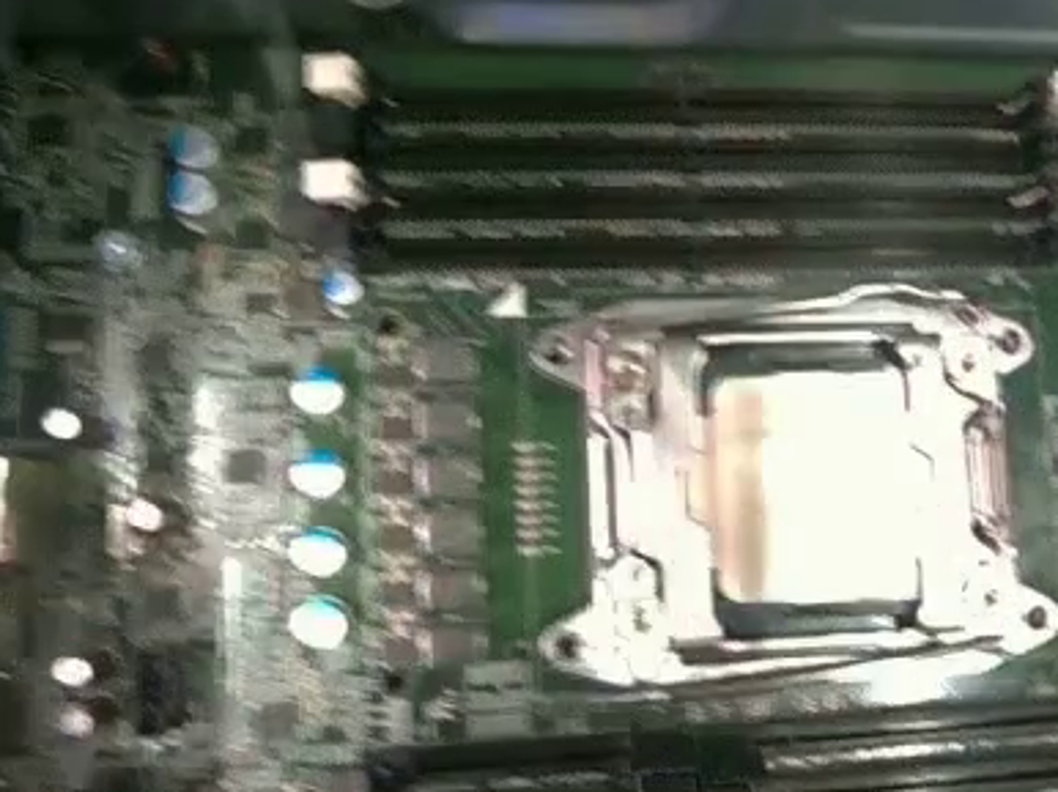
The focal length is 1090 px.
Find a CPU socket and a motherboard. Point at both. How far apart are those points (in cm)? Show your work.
CPU socket: at (798, 459), depth: about 21.1 cm
Motherboard: at (376, 420), depth: about 20.8 cm
Gap across the image: about 8.2 cm
Depth gap = 21.1 - 20.8 = 0.3 cm
Straight-line distance = sqrt(gap across the image^2 + depth gap^2) = sqrt(8.2^2 + 0.3^2) = 8.2 cm
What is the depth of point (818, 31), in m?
0.226
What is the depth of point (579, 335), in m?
0.215
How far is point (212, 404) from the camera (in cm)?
20.4
